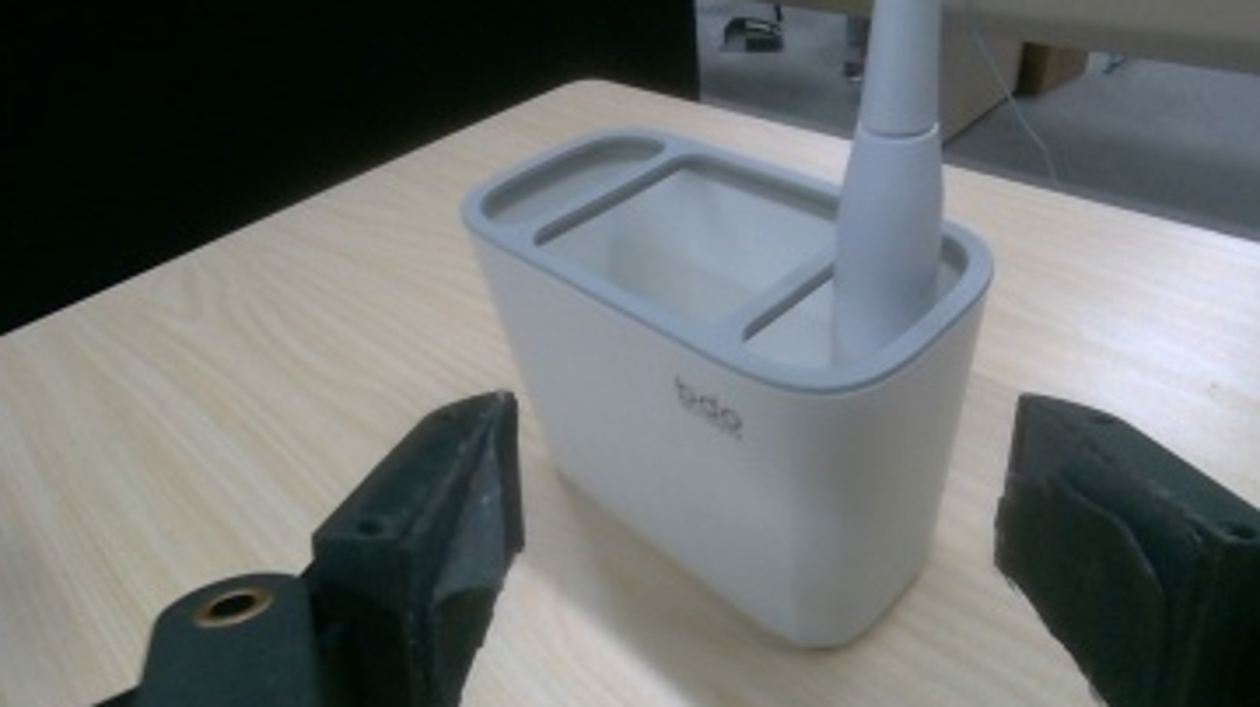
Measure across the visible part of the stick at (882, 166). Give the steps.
Actual size: about 1.9 cm
Edges: (848, 166), (939, 166)
Size in pixels = 939 - 848 = 91 px
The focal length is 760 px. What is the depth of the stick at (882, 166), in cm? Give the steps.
Distance = focal length * actual size / size in pixels = 760 * 1.9 / 91 = 15.9 cm
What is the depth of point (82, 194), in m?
0.769
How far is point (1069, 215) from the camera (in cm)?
41.0
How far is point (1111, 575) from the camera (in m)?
0.077
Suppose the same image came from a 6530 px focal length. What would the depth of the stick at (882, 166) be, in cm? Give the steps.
Distance = focal length * actual size / size in pixels = 6530 * 1.9 / 91 = 136.3 cm
